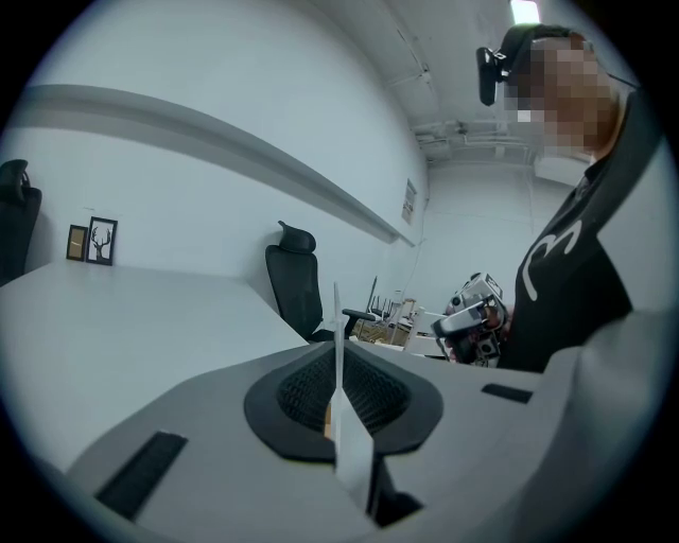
[INFO] depth reading for the spot at <271, 134>: 62 cm.
[INFO] depth of the spot at <293, 288>: 86 cm.
[INFO] the spot at <220, 293> range from camera: 55 cm.
[INFO] further back: the spot at <244, 159> or the spot at <400, 256>: The spot at <400, 256>.
